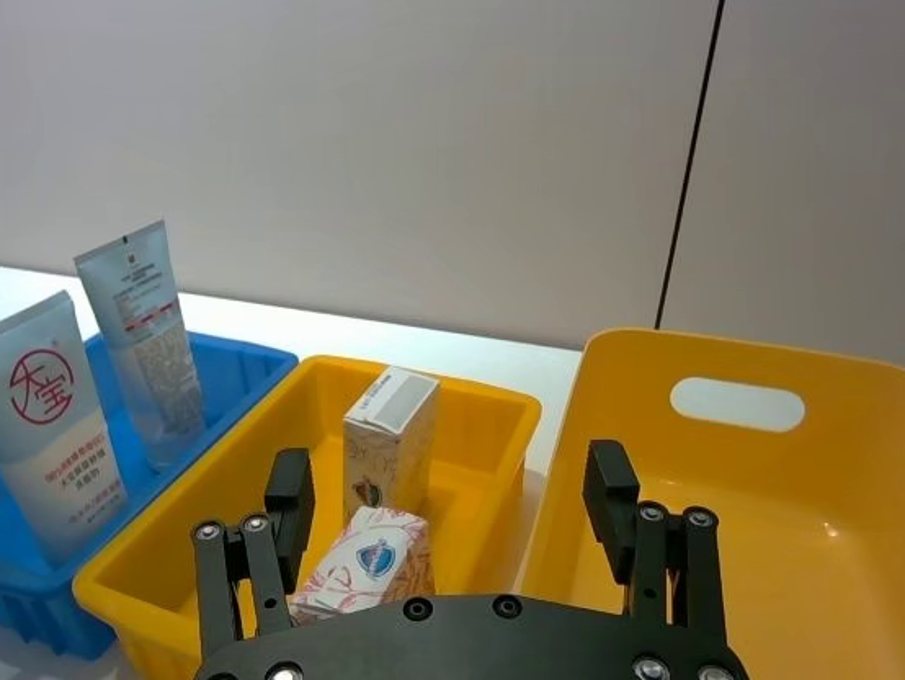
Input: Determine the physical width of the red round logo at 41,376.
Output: 3.0 centimeters.
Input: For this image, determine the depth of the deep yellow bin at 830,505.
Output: 42.6 centimeters.
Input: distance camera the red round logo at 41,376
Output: 31.1 centimeters.
